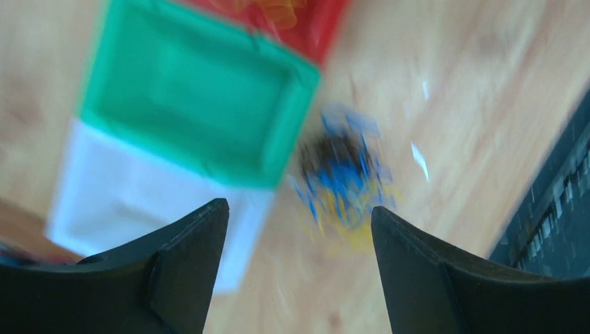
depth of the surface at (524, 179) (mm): 307
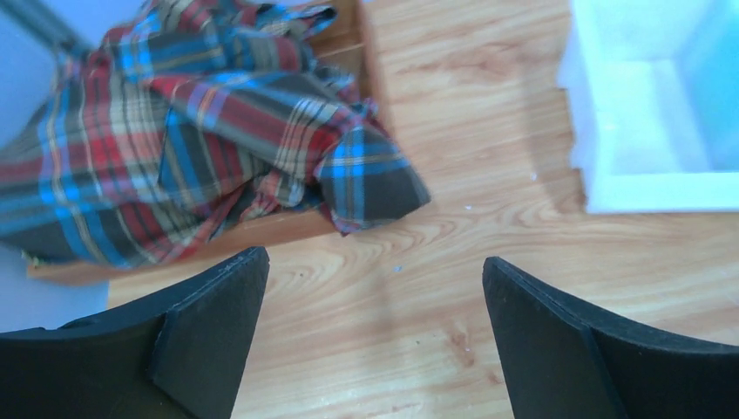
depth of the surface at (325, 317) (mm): 320
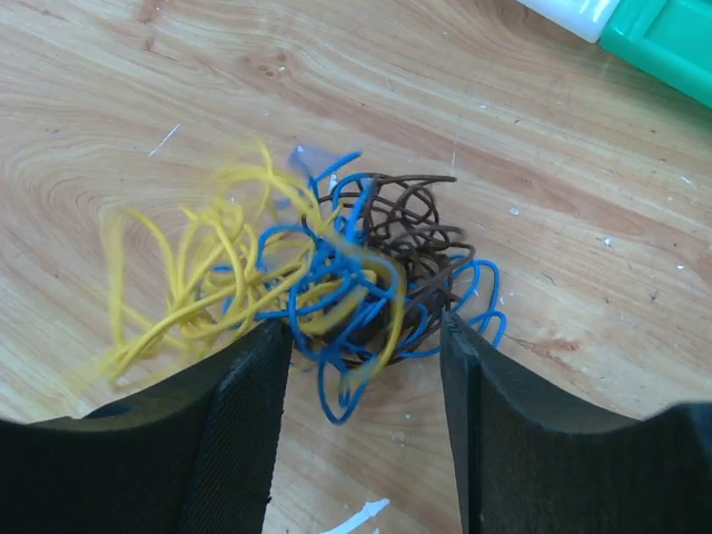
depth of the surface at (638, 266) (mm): 186
